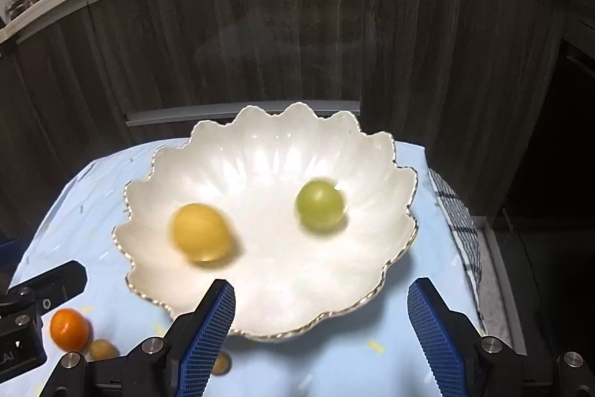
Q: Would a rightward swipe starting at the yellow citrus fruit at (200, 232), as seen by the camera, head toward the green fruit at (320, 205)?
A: yes
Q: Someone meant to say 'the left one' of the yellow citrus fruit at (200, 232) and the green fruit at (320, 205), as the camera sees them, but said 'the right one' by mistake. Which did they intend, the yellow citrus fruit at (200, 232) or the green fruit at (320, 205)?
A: the yellow citrus fruit
